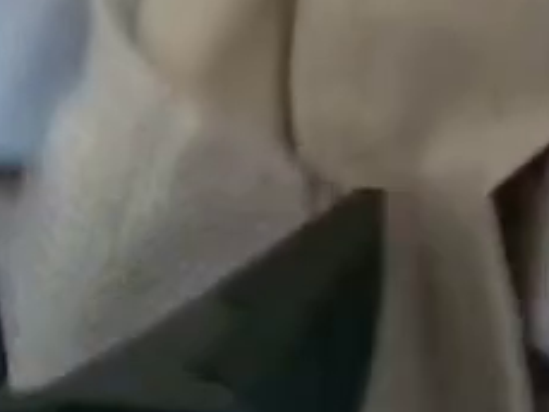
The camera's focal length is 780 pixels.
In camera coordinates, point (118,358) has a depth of 7 cm.
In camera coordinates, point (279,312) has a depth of 7 cm.
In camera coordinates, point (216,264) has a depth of 15 cm.
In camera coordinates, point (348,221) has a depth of 10 cm.
